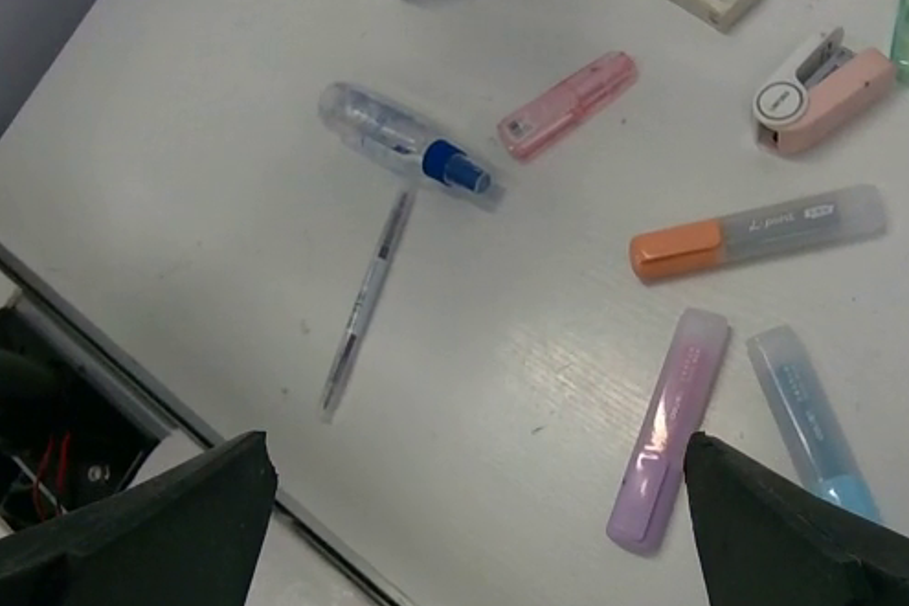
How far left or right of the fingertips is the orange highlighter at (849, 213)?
Right: 0.165 metres

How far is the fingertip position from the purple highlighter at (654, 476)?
0.196 metres

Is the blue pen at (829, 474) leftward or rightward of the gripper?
Right

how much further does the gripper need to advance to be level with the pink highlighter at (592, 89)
0.296 metres

